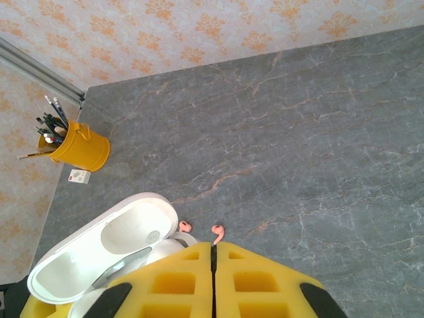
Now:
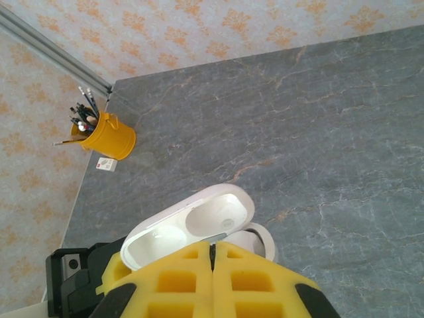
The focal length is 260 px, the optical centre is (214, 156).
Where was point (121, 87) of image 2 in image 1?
[94, 94]
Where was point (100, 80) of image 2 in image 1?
[71, 87]
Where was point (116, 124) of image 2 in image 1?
[87, 135]
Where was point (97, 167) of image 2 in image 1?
[69, 179]
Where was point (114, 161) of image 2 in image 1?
[87, 173]
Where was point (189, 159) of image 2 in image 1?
[165, 170]
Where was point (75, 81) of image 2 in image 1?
[44, 88]
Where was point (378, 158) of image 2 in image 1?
[356, 165]
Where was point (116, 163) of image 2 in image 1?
[90, 175]
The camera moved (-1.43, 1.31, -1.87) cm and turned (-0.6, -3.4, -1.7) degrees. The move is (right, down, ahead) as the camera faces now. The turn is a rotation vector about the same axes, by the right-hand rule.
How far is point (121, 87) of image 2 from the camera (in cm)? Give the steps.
Same point in image 1: (94, 94)
Lens distortion: small
Without the rotation = (94, 94) rotated by (0.6, 3.4, 1.7) degrees = (114, 89)
Parallax in x = 114 - 121 = -7 px, too small to triangulate
Estimated depth ≈ 76.3 cm
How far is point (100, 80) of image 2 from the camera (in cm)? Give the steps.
Same point in image 1: (71, 87)
Lens distortion: small
Without the rotation = (71, 87) rotated by (0.6, 3.4, 1.7) degrees = (92, 82)
Parallax in x = 92 - 100 = -8 px, too small to triangulate
Estimated depth ≈ 79.4 cm
